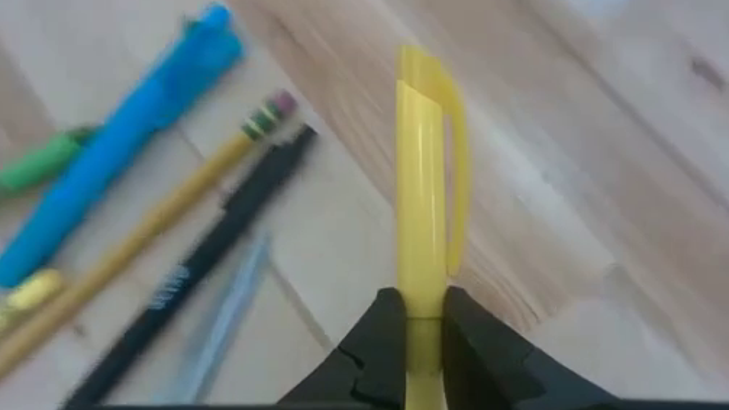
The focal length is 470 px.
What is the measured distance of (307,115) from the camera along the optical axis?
0.17 meters

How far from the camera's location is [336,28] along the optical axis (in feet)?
0.57

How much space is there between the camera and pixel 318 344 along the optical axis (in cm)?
15.7

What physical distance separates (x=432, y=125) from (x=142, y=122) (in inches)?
4.62

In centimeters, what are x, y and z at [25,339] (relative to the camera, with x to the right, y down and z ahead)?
(-12.9, 5.1, 17.7)

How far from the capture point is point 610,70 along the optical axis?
0.15m

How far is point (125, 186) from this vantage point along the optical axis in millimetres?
183

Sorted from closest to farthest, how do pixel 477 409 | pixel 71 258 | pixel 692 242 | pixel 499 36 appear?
pixel 477 409 < pixel 692 242 < pixel 499 36 < pixel 71 258

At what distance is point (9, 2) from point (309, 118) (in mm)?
152

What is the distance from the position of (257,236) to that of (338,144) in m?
0.04

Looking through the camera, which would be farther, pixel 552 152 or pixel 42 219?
pixel 42 219

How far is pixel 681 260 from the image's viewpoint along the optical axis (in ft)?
0.46

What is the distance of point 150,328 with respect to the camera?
165 mm

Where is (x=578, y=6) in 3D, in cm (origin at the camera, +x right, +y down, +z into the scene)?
(7.1, -6.6, 15.8)

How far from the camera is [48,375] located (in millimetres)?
176

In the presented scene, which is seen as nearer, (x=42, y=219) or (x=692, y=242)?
(x=692, y=242)

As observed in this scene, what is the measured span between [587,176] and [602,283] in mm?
34

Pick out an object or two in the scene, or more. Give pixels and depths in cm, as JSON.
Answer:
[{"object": "clip", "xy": [428, 96], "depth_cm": 11.2}]
